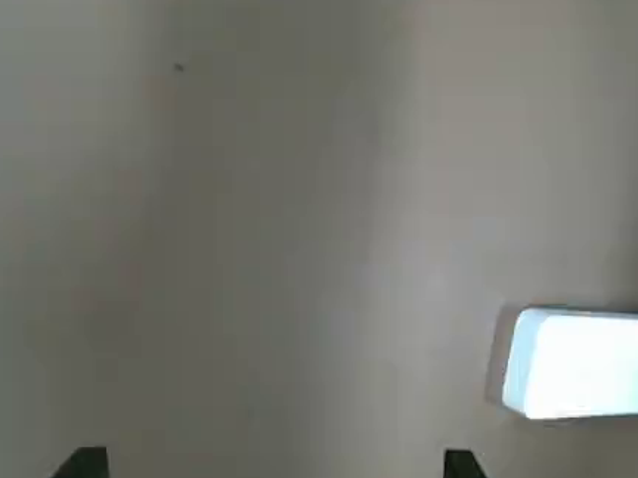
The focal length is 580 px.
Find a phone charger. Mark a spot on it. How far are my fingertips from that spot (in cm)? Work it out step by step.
Where the fingertips would meet: pixel (279, 458), depth ≈ 15.6 cm
Phone charger: pixel (578, 363), depth ≈ 46.8 cm
Ahead = object depth - fingertip depth = 46.8 - 15.6 = 31.2 cm
Right of the fingertips ≈ 22.9 cm
Down from the fingertips ≈ 2.5 cm
Distance = sqrt(ahead^2 + right^2 + down^2) = sqrt(31.2^2 + 22.9^2 + 2.5^2) = 38.8 cm
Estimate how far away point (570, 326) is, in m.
0.458
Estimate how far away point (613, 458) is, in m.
0.557
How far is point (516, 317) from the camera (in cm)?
46.9
